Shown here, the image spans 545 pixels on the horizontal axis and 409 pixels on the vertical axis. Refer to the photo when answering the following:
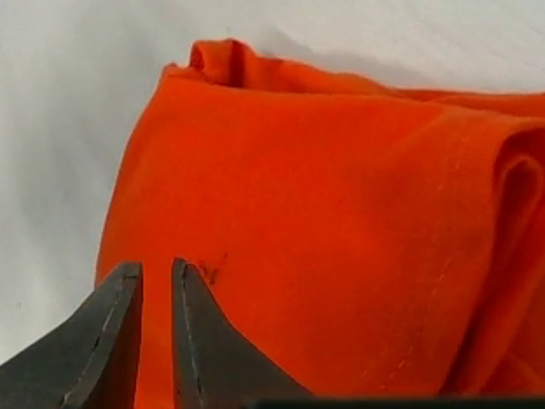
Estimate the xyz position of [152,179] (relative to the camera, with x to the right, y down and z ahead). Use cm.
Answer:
(-4.8, -1.0, 26.9)

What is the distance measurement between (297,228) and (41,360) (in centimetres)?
12.2

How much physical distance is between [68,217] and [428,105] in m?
0.29

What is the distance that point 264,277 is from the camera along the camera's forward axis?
0.21 metres

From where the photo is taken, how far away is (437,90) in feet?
0.75

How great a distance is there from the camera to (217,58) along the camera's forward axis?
0.26 m

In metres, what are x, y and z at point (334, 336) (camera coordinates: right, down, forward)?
(0.016, 0.035, 0.185)

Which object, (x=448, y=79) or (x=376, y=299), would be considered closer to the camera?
(x=376, y=299)

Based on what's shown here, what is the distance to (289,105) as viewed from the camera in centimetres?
21.6

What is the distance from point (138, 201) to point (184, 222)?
0.113 feet

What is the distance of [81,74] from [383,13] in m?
0.26

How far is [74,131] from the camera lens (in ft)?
1.44

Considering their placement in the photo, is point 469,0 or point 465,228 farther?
point 469,0

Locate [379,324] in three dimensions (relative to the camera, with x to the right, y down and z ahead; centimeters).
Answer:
(2.6, 3.0, 17.5)

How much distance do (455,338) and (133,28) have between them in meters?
0.31

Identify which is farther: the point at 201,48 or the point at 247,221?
the point at 201,48

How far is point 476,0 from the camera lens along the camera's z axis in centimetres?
22.7

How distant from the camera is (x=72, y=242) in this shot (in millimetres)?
401

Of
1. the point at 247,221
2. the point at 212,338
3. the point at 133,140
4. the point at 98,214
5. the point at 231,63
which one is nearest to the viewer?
the point at 212,338

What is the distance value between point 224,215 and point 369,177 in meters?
0.06

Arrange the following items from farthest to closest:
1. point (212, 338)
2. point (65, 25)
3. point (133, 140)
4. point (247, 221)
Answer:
point (65, 25) > point (133, 140) > point (247, 221) > point (212, 338)

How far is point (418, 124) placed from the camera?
0.18 meters

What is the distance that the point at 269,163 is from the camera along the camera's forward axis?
0.22 meters
